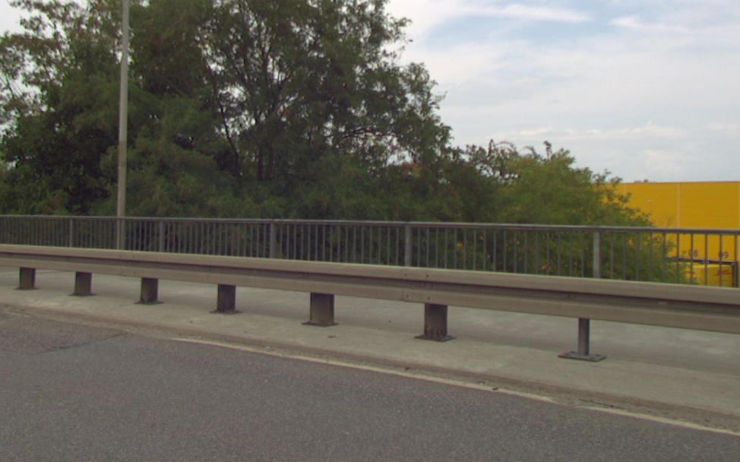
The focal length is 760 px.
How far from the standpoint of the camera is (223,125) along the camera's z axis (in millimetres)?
19084

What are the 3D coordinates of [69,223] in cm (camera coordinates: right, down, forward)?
(-650, -14, 1580)

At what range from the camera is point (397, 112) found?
2286cm

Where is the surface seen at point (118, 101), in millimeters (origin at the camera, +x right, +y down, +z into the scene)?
(-5443, -2712, 15796)

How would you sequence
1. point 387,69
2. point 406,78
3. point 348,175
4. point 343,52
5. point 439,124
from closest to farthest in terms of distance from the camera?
point 348,175, point 343,52, point 387,69, point 406,78, point 439,124

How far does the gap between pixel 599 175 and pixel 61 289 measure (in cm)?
2826

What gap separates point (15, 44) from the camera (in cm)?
2181

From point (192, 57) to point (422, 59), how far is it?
6501 millimetres

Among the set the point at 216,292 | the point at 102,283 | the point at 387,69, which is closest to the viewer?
the point at 216,292

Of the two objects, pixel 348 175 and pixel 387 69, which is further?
pixel 387 69

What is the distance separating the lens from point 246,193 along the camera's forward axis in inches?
538

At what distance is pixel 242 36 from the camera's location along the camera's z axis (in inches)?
678

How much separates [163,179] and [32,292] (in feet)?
13.3

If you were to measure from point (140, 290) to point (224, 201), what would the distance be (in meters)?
4.03

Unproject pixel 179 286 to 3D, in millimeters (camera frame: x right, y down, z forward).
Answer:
(-2705, 763, 10582)

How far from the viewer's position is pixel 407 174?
21.9 m

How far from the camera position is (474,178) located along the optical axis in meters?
21.5

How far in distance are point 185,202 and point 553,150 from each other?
74.2 feet

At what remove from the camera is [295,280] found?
7.53 metres

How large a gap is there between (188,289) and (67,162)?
11506 mm

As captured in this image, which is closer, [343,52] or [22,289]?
[22,289]

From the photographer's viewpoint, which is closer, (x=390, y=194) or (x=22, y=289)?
(x=22, y=289)

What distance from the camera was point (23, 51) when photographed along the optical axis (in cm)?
2273
